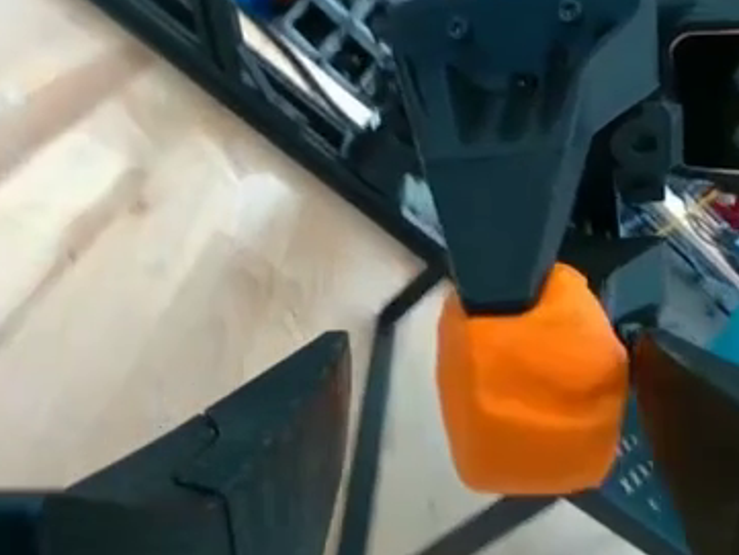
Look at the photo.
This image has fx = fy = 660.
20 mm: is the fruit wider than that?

yes

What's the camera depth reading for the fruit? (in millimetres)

Depth: 107 mm.

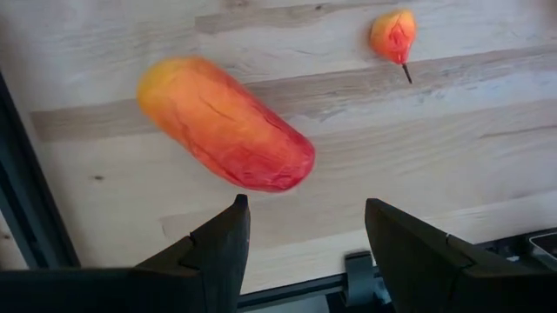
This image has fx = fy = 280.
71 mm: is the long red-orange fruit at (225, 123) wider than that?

no

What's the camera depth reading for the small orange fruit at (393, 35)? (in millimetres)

Depth: 182 mm.

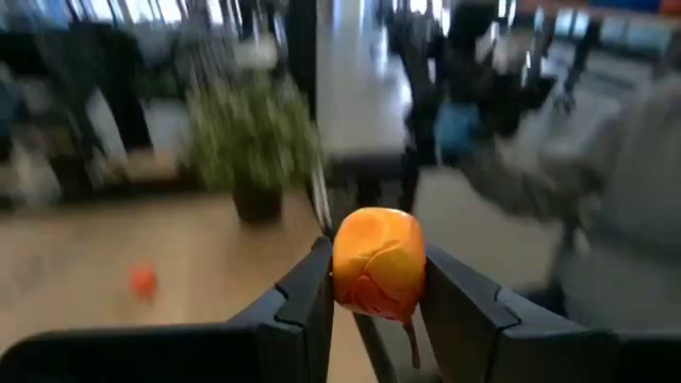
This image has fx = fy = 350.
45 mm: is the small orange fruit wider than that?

no

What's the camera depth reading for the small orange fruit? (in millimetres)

Depth: 87 mm.

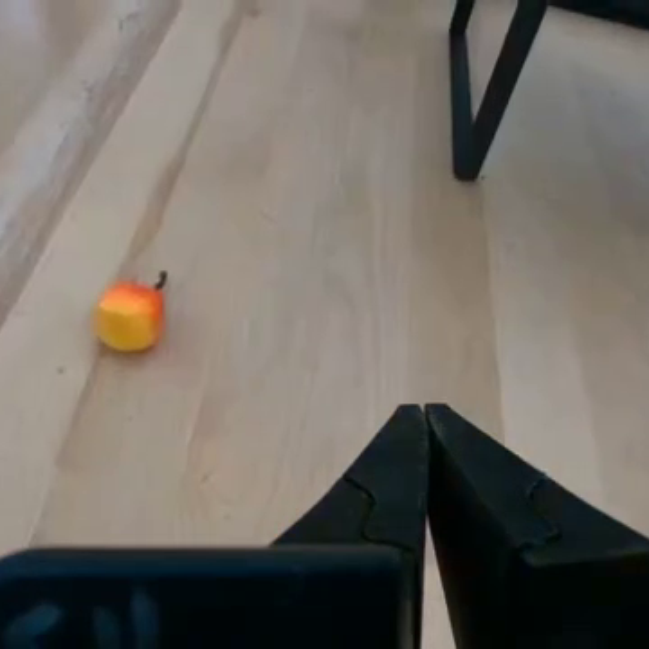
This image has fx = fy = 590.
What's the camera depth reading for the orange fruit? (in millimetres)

Depth: 252 mm.

